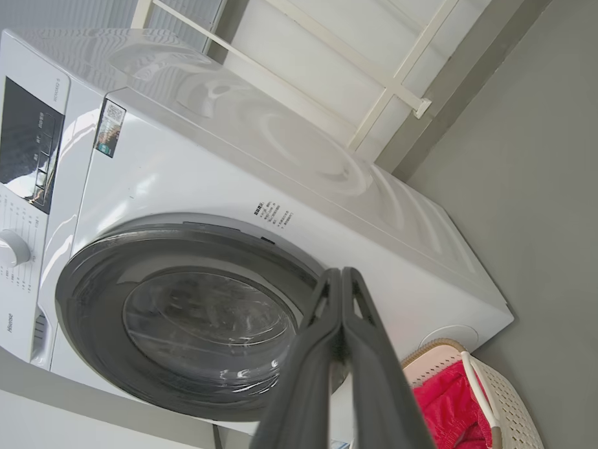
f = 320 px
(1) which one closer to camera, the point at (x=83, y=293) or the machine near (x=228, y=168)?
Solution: The machine near (x=228, y=168)
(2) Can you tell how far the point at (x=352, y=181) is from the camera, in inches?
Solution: 23.4 inches
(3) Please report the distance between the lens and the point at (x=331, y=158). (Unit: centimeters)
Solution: 63.5 centimeters
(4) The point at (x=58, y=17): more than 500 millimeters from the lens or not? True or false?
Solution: True
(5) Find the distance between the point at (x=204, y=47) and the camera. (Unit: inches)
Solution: 44.2 inches
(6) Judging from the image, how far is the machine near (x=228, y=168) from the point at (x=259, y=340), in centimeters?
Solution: 38.1 centimeters
